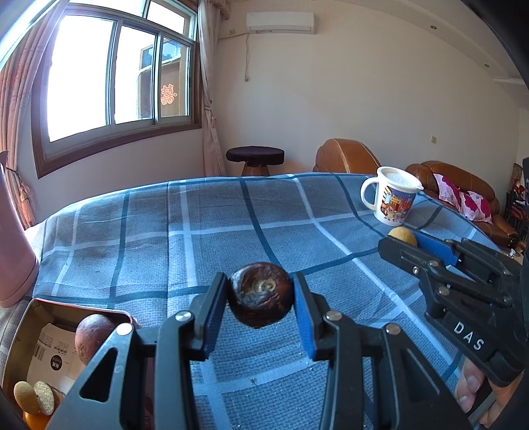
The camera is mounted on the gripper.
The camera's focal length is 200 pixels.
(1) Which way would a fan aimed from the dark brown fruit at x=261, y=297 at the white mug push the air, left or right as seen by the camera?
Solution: right
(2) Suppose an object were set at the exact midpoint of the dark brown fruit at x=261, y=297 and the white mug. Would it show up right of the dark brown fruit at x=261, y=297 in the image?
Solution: yes
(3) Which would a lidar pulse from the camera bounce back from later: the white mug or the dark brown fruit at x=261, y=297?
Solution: the white mug
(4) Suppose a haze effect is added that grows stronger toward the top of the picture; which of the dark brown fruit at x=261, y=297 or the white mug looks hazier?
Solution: the white mug
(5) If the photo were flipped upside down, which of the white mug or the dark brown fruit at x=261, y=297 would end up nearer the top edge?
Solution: the dark brown fruit
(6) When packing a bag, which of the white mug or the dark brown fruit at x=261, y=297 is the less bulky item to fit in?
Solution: the dark brown fruit
